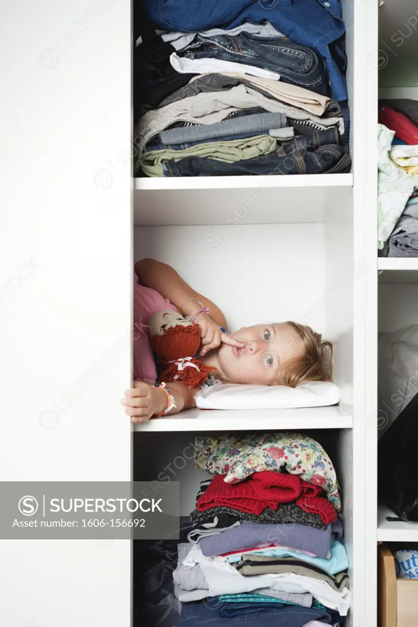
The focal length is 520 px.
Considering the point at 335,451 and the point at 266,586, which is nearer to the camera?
the point at 266,586

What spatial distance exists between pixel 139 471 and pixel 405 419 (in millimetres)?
761

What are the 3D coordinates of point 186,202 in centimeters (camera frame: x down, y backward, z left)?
(-26, -121, 5)

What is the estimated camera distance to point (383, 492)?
3.65 feet

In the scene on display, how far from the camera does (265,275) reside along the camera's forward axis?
1.48 metres

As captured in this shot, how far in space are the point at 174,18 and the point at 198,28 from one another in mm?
57

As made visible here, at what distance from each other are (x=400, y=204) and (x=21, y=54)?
2.58 ft

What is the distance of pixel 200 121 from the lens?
1.15 meters

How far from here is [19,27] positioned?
39.3 inches

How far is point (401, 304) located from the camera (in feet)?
4.90

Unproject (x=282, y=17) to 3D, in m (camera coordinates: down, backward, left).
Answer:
(-0.64, -1.13, -0.16)

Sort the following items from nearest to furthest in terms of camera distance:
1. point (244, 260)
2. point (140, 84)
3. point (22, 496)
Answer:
point (22, 496)
point (140, 84)
point (244, 260)

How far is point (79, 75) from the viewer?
1.00m

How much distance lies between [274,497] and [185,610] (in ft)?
0.98

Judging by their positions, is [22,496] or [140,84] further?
[140,84]

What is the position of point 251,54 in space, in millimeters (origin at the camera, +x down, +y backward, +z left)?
(-574, -1156, -94)

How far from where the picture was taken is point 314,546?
41.3 inches

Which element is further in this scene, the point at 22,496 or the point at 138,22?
the point at 138,22

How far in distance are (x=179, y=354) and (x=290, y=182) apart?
0.47 m

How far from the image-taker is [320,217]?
55.0 inches

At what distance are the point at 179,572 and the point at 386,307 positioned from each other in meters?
0.89

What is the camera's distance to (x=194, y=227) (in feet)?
4.88

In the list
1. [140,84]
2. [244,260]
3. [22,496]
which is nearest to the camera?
[22,496]
